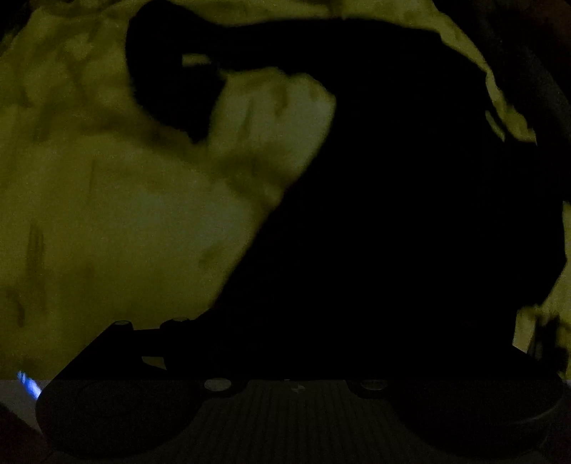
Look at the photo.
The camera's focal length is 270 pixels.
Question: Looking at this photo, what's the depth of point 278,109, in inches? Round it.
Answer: around 8 in

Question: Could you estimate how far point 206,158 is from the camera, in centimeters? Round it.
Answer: around 21 cm

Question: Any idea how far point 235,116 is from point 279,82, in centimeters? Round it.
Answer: around 5 cm

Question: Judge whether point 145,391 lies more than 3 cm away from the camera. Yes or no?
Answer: yes

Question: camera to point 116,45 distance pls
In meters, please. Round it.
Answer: around 0.19 m

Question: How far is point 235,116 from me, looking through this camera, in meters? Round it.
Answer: around 0.21 m

